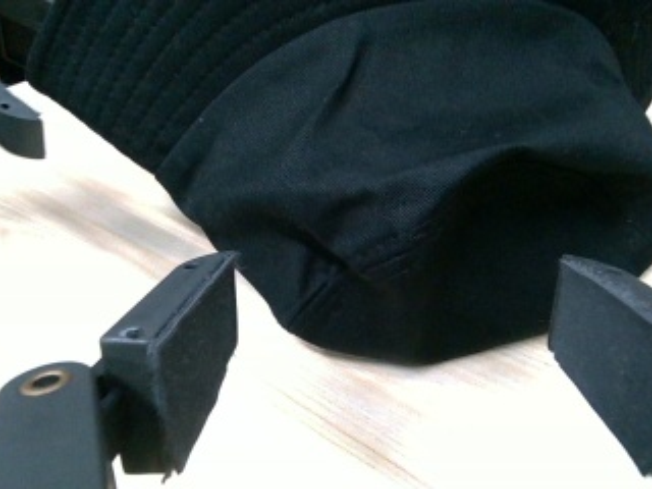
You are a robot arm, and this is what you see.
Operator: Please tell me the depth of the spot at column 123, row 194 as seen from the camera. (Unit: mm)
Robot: About 322 millimetres.
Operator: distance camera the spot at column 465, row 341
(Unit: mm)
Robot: About 166 millimetres.
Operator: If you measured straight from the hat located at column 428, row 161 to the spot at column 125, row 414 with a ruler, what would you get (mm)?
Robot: About 111 millimetres.
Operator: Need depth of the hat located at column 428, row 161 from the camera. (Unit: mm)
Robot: About 143 millimetres.
